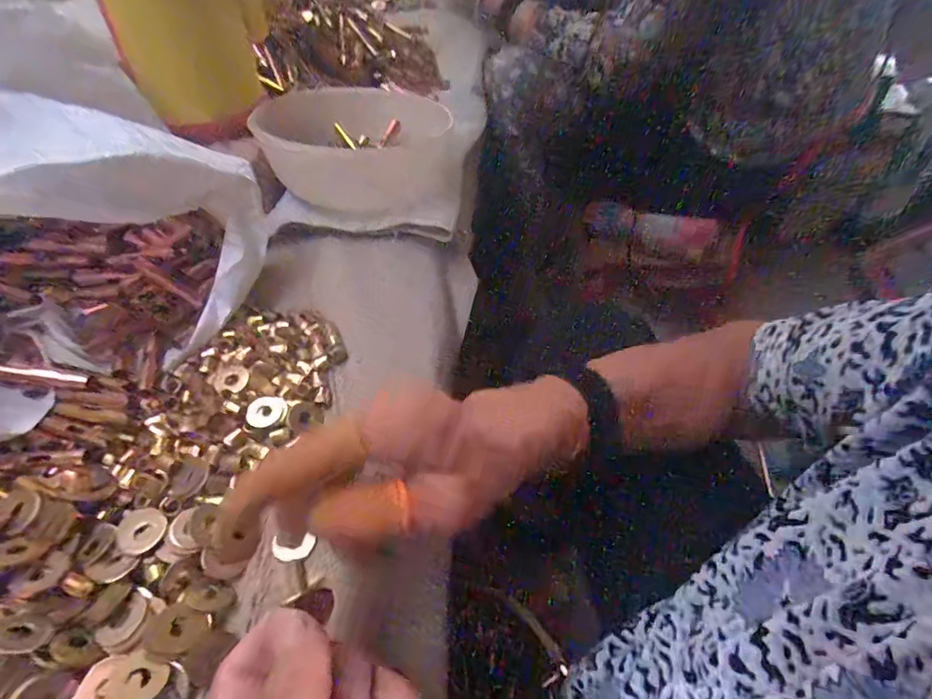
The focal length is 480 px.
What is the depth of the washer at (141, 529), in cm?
23.4
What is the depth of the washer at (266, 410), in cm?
28.5
